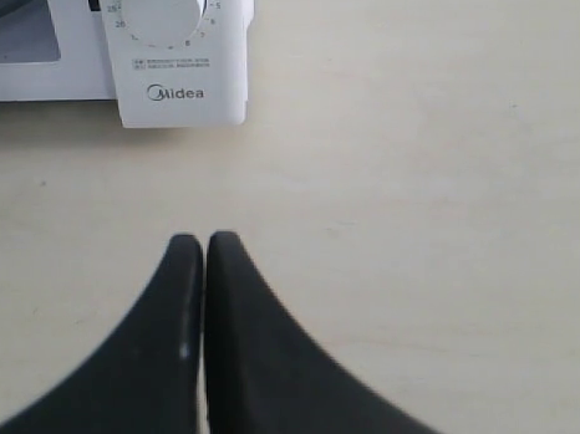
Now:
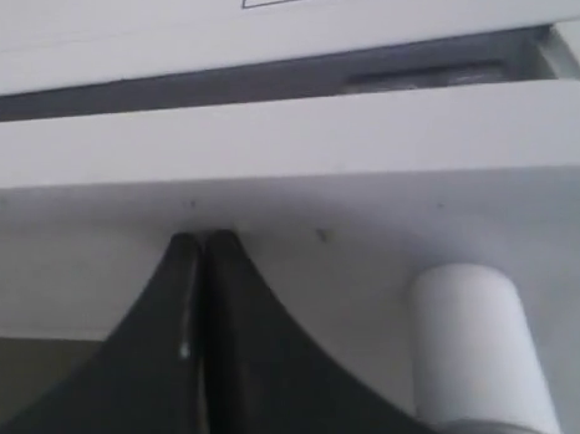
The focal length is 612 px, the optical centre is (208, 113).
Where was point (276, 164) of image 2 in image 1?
out of view
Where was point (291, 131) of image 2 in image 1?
out of view
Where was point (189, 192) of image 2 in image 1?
out of view
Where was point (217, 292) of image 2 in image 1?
on the gripper
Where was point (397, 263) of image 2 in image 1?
out of view
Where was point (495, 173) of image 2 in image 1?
out of view
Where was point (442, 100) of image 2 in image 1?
out of view
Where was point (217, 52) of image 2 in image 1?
out of view
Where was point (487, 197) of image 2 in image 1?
out of view
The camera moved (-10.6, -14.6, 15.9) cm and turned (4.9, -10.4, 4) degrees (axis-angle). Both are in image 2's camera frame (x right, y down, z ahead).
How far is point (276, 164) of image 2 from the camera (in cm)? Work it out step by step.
Same point in image 1: out of view, so can't triangulate
Depth ≈ 10.8 cm
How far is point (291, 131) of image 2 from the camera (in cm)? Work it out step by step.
Same point in image 1: out of view, so can't triangulate
Depth ≈ 11.5 cm
